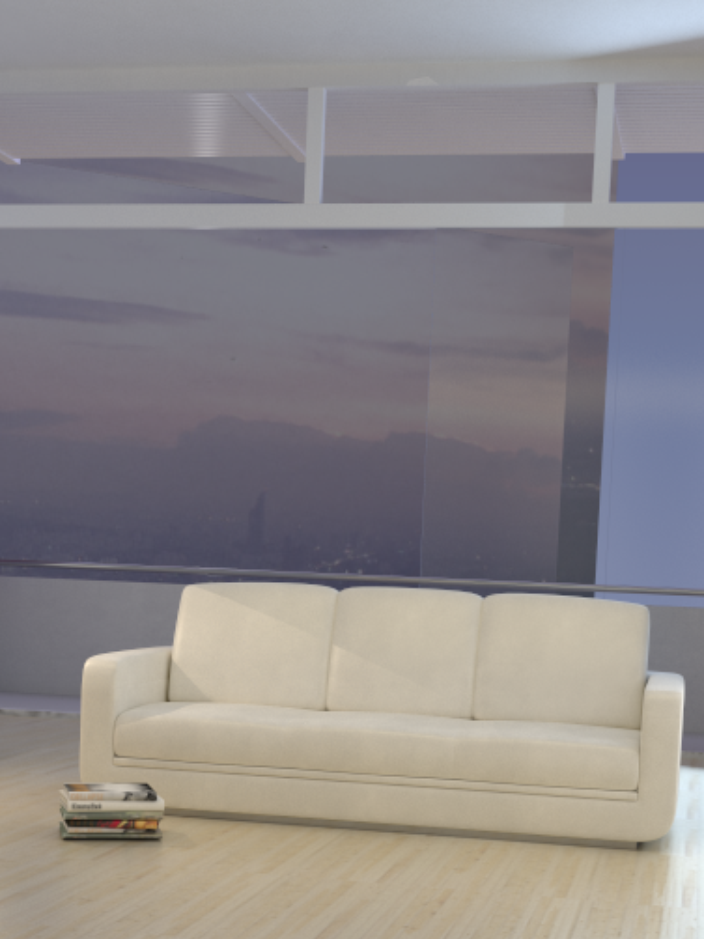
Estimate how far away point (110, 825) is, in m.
5.57
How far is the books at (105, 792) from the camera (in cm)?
557.2
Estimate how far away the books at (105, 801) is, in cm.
557.7
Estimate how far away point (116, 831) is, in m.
5.58
